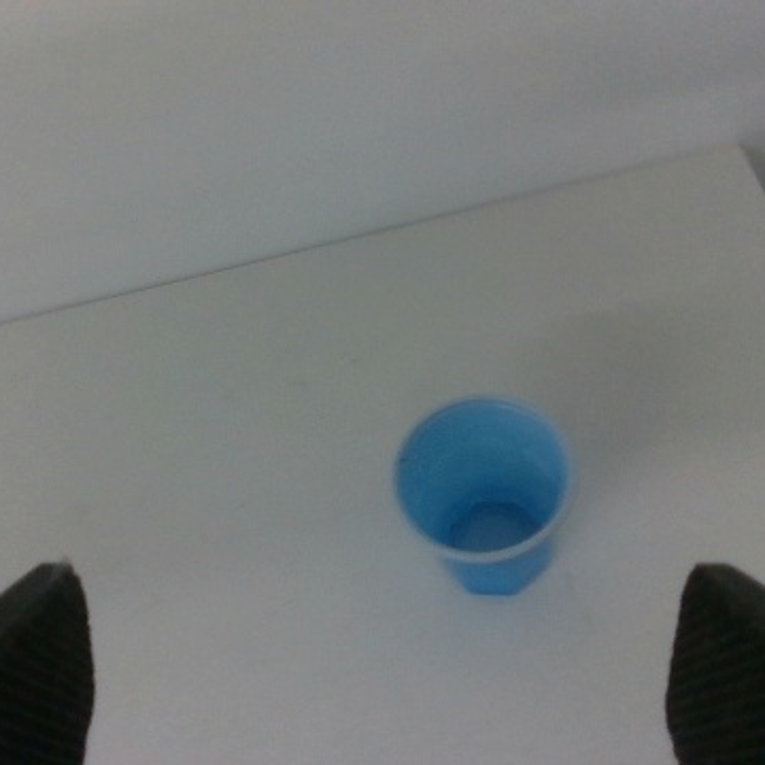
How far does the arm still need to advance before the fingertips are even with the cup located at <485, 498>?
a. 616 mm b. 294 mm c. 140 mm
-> b
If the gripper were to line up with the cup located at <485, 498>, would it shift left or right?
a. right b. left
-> a
